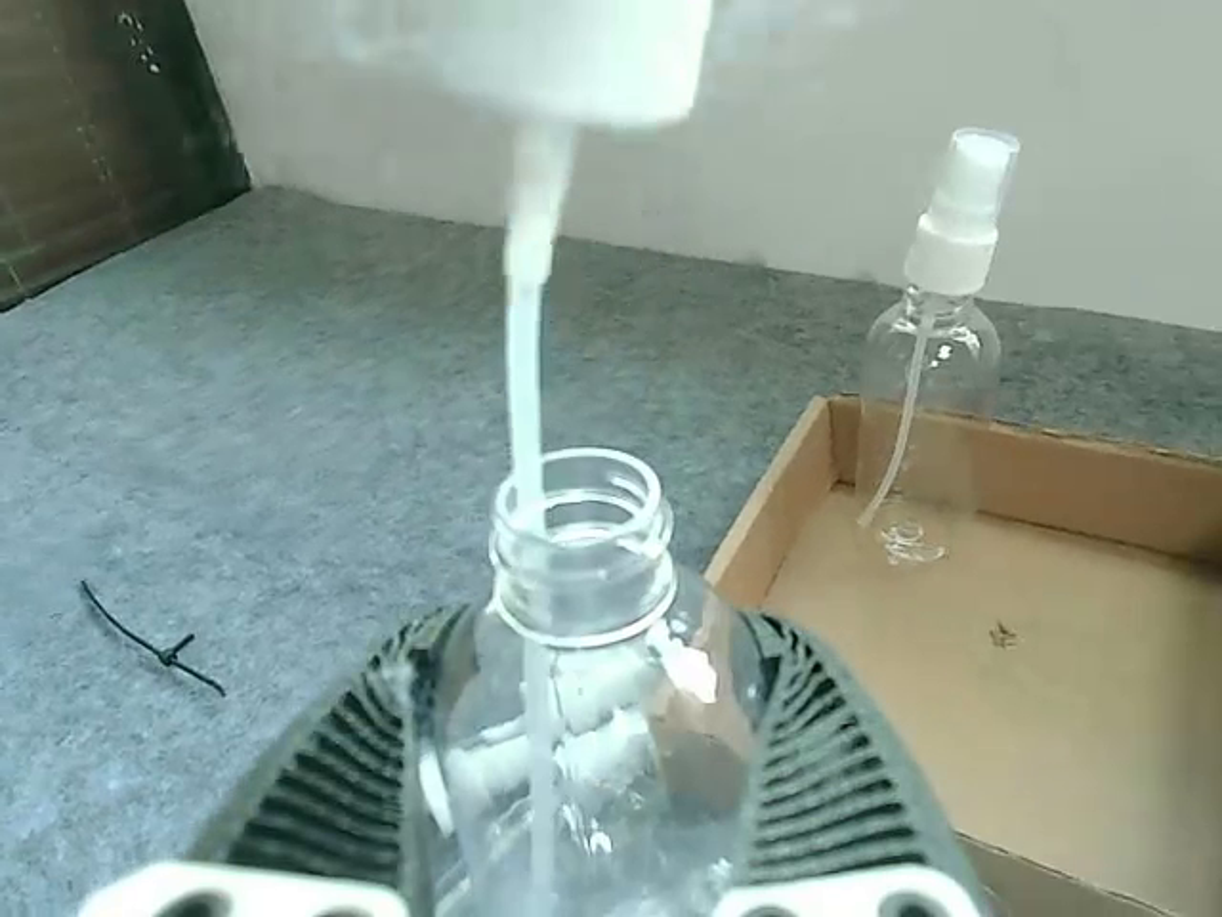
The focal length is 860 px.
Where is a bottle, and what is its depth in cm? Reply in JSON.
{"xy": [930, 377], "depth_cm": 26.2}
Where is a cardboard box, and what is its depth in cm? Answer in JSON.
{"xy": [1041, 667], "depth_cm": 26.6}
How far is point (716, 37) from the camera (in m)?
0.43
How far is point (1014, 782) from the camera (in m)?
0.24
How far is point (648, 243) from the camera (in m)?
0.53
